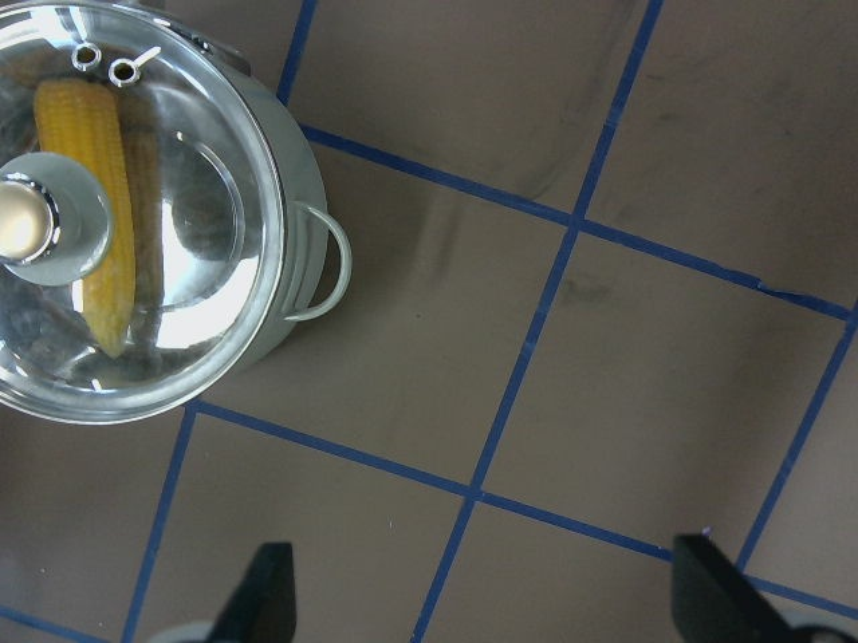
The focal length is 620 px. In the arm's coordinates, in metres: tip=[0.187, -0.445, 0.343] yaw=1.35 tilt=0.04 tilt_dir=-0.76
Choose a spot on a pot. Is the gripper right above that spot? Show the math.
Pot: pixel (168, 224)
Spot straight below the gripper: (456, 341)
Gap right in the image ≈ -0.189 m
Gap up in the image ≈ 0.094 m
Image right, in the arm's axes = (cos(yaw), sin(yaw)) = (cos(1.35), sin(1.35)) = (0.219, 0.976)
Image up, in the arm's axes = (-sin(yaw), cos(yaw)) = (-0.976, 0.219)
Move = gap right × image right + gap up × image up = -0.189 × (0.219, 0.976) + 0.094 × (-0.976, 0.219) = (-0.133, -0.164) m
Target = tip + move = (0.187, -0.445) + (-0.133, -0.164) = (0.054, -0.609) m
Distance to move = √((-0.133)² + (-0.164)²) = 0.211 m
Lined up (within 0.02 m)? 0.211 ≥ 0.02, so no
